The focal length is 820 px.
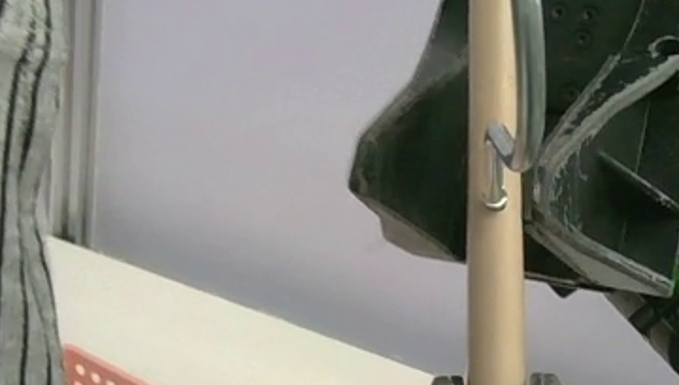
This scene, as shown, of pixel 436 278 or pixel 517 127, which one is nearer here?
pixel 517 127

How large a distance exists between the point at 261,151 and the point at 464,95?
2.385ft

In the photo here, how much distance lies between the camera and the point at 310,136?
89.5 centimetres

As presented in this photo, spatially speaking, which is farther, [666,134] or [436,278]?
[436,278]

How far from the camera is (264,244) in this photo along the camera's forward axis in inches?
37.70

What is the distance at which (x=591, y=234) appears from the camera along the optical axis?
7.39 inches

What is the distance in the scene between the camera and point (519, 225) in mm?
148

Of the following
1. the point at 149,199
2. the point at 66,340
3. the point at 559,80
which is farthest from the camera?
the point at 149,199

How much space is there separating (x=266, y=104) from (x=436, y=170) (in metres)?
0.72

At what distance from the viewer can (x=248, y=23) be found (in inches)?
34.88

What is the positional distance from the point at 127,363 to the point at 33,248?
24.49 inches

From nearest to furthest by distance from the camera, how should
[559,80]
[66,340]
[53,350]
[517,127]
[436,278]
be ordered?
[517,127] < [53,350] < [559,80] < [66,340] < [436,278]

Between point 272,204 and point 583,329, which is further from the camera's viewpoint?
point 272,204

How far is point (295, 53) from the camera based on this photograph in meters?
0.88

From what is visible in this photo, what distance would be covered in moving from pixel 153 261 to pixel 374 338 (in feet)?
0.93

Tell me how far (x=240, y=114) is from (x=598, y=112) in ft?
2.49

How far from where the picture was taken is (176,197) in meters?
0.98

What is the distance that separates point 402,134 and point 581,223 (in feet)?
0.15

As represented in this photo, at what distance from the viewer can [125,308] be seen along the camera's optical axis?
2.869 feet

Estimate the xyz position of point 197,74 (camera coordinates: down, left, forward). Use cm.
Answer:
(-12.1, 14.2, 92.7)

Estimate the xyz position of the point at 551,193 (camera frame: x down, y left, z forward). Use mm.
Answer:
(0, -43, 163)

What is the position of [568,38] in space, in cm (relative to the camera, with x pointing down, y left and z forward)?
(-4.7, -7.0, 24.6)

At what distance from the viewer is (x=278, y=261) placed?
3.141 feet
